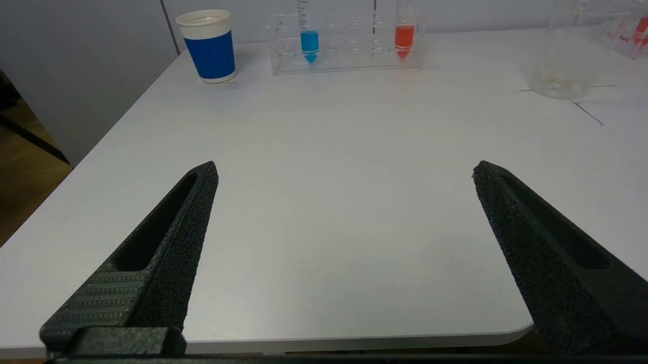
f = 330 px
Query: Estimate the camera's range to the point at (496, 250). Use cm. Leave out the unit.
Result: 25.2
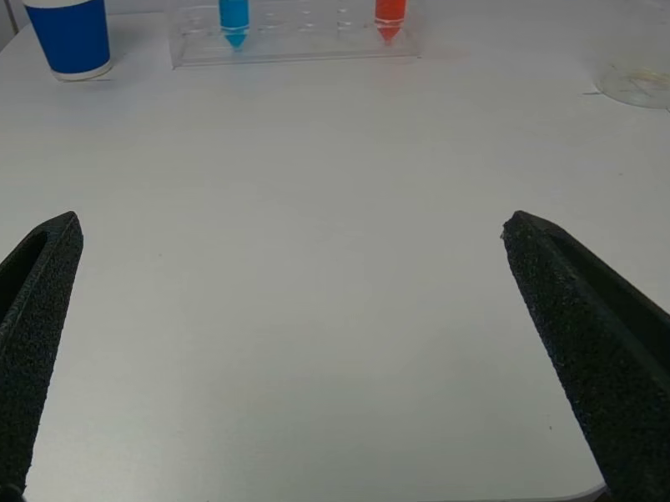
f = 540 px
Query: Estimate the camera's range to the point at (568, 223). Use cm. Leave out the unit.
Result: 34.9
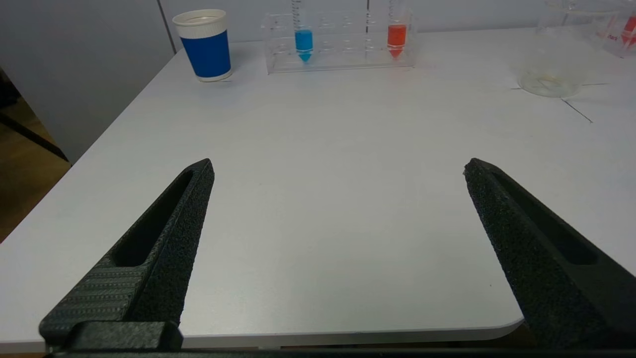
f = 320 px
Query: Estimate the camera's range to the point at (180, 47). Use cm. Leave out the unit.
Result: 69.2
